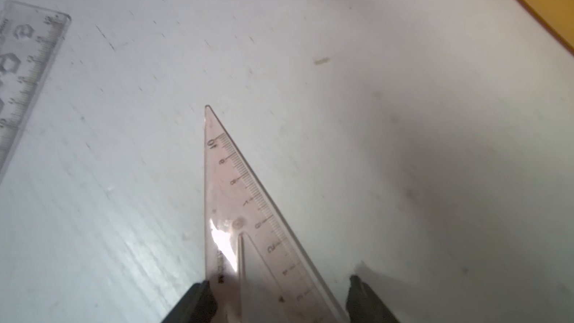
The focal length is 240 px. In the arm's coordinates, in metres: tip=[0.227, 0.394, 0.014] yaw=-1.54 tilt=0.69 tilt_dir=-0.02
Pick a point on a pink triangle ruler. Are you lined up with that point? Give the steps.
Pink triangle ruler: pixel (249, 204)
Where the gripper would land if lowered straight down: (278, 295)
Offset right in the picture ≈ -0.012 m
Offset up in the picture ≈ 0.032 m
Picture right, in the arm's axes = (cos(yaw), sin(yaw)) = (cos(-1.54), sin(-1.54)) = (0.031, -1.000)
Picture up, in the arm's axes = (-sin(yaw), cos(yaw)) = (1.000, 0.031)
Move = offset right × picture right + offset up × picture up = -0.012 × (0.031, -1.000) + 0.032 × (1.000, 0.031) = (0.032, 0.013) m
New position = tip + move = (0.227, 0.394) + (0.032, 0.013) = (0.259, 0.407) m
Distance to move = √(0.032² + 0.013²) = 0.035 m
Lined up (within 0.02 m)? 0.035 ≥ 0.02, so no
